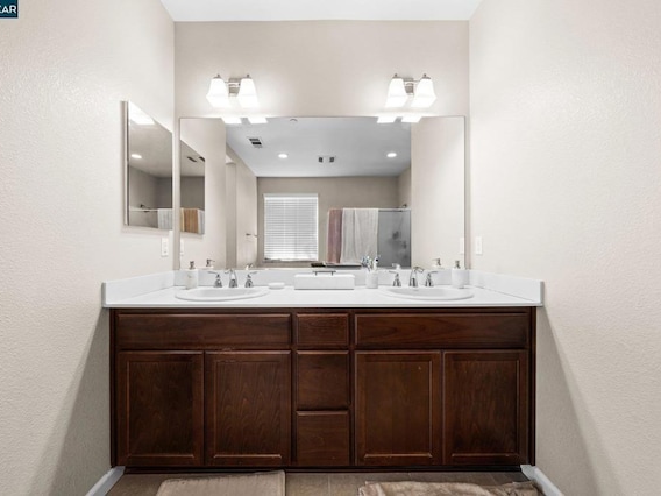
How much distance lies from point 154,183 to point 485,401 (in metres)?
2.09

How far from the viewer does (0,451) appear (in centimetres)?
104

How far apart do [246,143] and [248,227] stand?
1.83 feet

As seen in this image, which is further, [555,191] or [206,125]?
[206,125]

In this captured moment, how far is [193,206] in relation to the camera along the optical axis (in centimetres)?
228

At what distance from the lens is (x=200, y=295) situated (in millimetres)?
1990

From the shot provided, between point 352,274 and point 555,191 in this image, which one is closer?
point 555,191

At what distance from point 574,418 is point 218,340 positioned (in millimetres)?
1546

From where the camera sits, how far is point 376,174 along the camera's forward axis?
7.61 feet

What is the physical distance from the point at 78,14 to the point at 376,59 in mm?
1628

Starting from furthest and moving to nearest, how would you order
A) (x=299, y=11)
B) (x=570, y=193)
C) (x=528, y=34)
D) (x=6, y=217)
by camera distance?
(x=299, y=11) → (x=528, y=34) → (x=570, y=193) → (x=6, y=217)

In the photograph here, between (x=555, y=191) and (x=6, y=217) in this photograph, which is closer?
(x=6, y=217)

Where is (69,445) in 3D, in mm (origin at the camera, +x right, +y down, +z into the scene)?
(-1031, 777, 1328)

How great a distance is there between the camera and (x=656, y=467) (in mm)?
1082

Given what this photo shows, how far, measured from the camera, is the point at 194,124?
2.26 m

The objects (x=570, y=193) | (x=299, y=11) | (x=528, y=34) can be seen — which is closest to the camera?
(x=570, y=193)

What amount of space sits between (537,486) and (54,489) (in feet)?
6.67

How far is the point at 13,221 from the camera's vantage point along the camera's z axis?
3.57 ft

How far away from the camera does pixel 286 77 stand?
2254mm

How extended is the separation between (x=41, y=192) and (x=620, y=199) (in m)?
2.00

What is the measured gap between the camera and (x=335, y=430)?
1638 millimetres

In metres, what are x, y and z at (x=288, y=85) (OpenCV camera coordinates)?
(-0.28, -1.06, 2.26)

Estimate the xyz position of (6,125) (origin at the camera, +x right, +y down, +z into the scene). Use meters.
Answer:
(-1.04, -0.39, 1.07)
